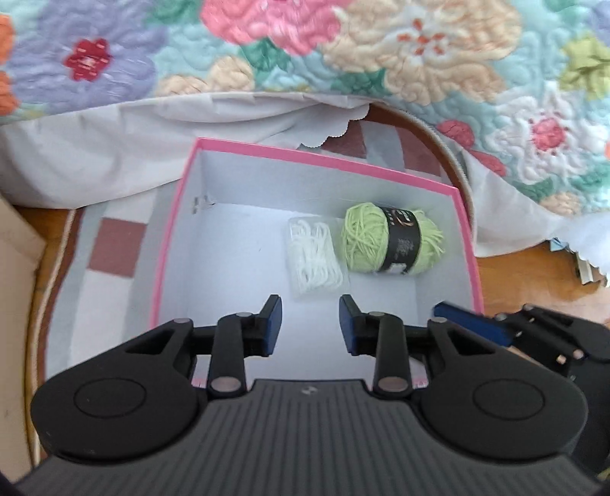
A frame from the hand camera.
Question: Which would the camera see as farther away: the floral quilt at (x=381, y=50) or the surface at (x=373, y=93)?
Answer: surface at (x=373, y=93)

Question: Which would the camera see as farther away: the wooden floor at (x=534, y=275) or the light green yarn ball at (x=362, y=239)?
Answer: wooden floor

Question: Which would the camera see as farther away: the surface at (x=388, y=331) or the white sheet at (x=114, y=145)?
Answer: white sheet at (x=114, y=145)

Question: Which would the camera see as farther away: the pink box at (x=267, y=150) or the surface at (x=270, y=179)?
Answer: surface at (x=270, y=179)

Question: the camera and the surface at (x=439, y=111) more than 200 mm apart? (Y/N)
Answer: Y

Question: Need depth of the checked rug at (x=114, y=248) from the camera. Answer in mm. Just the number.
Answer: 275

